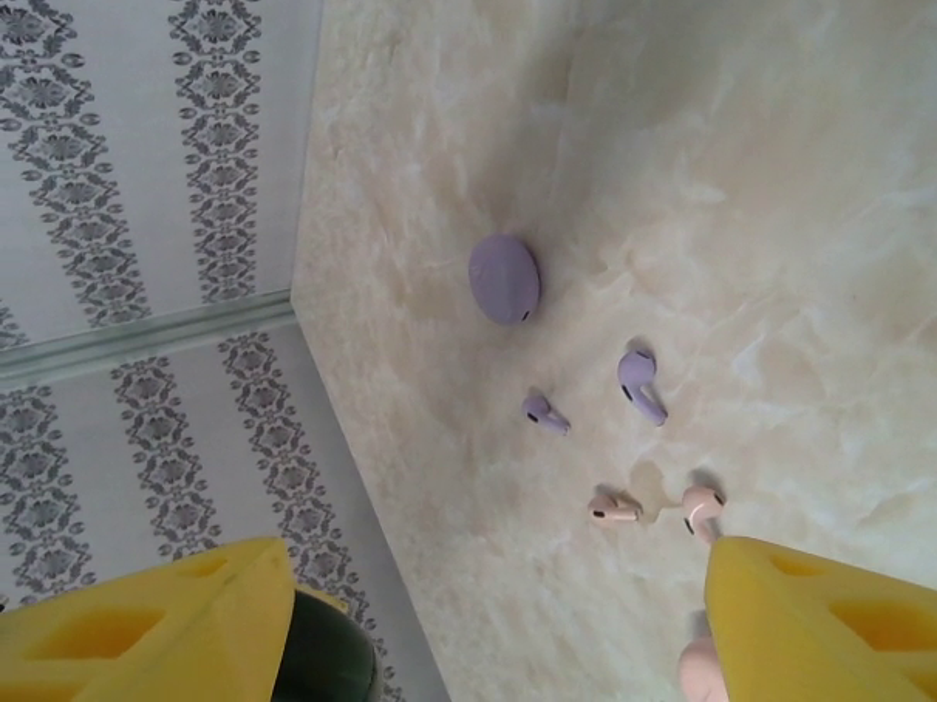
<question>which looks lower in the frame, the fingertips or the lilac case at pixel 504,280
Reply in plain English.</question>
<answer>The fingertips are lower in the frame.</answer>
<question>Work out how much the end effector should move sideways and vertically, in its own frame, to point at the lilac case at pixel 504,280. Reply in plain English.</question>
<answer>To line the gripper up with the lilac case at pixel 504,280 in its own frame, it should move 0.005 metres right and 0.037 metres down.</answer>
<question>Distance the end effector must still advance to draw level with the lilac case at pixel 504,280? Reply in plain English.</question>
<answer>Moving straight along its axis, the tool tip reaches the level of the lilac case at pixel 504,280 after 0.224 metres.</answer>
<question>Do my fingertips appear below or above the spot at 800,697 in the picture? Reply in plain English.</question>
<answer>The fingertips appear above the spot at 800,697 in the picture.</answer>
